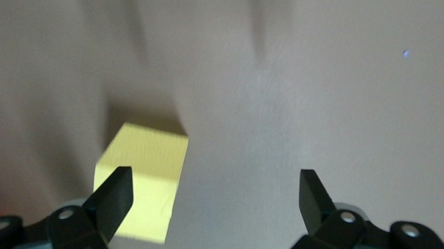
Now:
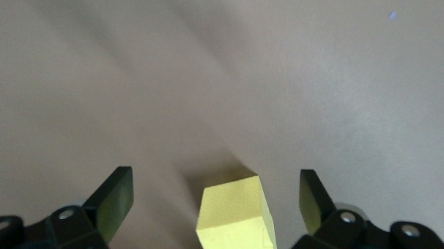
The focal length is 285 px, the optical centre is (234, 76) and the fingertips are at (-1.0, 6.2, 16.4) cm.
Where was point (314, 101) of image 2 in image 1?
[288, 95]
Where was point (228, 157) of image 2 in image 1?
[167, 104]
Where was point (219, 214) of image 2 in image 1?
[129, 160]
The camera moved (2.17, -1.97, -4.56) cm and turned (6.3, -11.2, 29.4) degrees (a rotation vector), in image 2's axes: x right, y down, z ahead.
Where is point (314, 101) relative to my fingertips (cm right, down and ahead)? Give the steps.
Match in image 1: (288, 95)
Lens distortion: small
Without the rotation = (288, 95) rotated by (-6.3, 11.2, -29.4) degrees = (358, 82)
Disparity in x = 358 - 314 = 44 px
Pixels from centre = 358 - 234 = 124 px
Depth = (focal length * move right - pixels from centre * move ahead) / disparity = (285 * 2.17 - 124 * (-4.56)) / 44 = (618.45 - (-565.44)) / 44 = 1183.89 / 44 = 26.9 cm
Right of the camera = (x - centre x) * depth / focal length = (314 - 234) * 26.9 / 285 = 7.6 cm
Down from the camera = (y - centre y) * depth / focal length = (101 - 76) * 26.9 / 285 = 2.4 cm
From the fingertips = (right, down, depth) - fingertips = (7.6, 2.4, 26.9) - (-1.0, 6.2, 16.4) = (8.6, -3.8, 10.5) cm
Between the fingers? no
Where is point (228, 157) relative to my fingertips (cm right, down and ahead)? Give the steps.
Match in image 1: (167, 104)
Lens distortion: small
Without the rotation = (167, 104) rotated by (-6.3, 11.2, -29.4) degrees = (251, 150)
Disparity in x = 251 - 228 = 23 px
Pixels from centre = 251 - 234 = 17 px
Depth = (focal length * move right - pixels from centre * move ahead) / disparity = (285 * 2.17 - 17 * (-4.56)) / 23 = (618.45 - (-77.52)) / 23 = 695.97 / 23 = 30.3 cm
Right of the camera = (x - centre x) * depth / focal length = (228 - 234) * 30.3 / 285 = -0.6 cm
Down from the camera = (y - centre y) * depth / focal length = (157 - 76) * 30.3 / 285 = 8.6 cm
From the fingertips = (right, down, depth) - fingertips = (-0.6, 8.6, 30.3) - (-1.0, 6.2, 16.4) = (0.4, 2.4, 13.9) cm
Between the fingers? no
